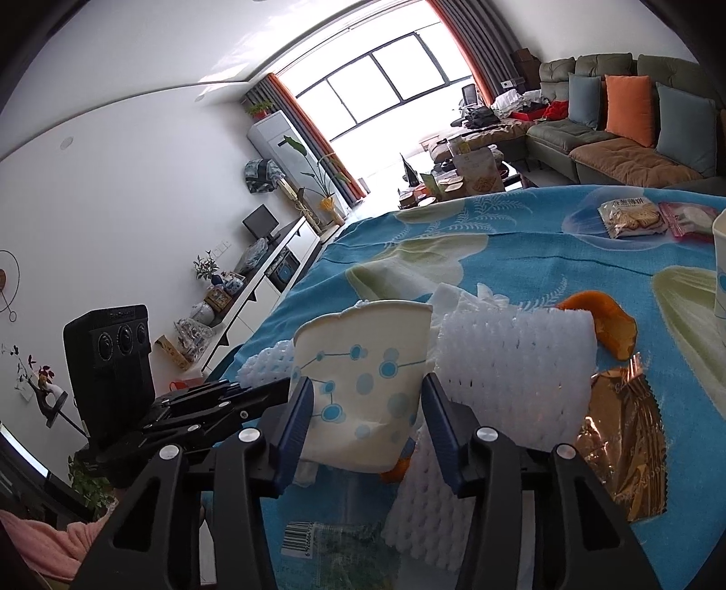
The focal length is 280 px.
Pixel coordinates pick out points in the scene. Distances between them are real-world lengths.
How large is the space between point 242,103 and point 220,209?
2.037 metres

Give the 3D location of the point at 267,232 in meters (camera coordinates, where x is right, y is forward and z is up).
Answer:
(-1.025, 2.708, 0.853)

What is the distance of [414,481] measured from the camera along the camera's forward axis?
101 millimetres

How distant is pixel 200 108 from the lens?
2.175 metres

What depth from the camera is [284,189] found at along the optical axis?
2.925m

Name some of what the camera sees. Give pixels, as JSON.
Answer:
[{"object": "barcoded wrapper", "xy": [336, 540]}, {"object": "gold wrapper", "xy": [626, 436]}]

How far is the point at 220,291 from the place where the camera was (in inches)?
77.07

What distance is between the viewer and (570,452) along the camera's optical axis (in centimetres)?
5.9

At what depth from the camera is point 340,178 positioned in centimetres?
339.6

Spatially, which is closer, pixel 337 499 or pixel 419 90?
pixel 337 499

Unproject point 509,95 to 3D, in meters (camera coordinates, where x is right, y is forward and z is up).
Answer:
(1.412, 1.817, 2.140)

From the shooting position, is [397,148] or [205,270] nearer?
[205,270]

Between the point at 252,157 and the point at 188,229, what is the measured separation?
1.529 metres

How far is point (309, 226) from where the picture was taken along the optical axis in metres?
2.960

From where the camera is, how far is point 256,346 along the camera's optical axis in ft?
1.126

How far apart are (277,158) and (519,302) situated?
351.3cm

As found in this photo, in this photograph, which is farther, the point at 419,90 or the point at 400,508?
the point at 419,90

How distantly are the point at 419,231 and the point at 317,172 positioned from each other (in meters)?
3.304
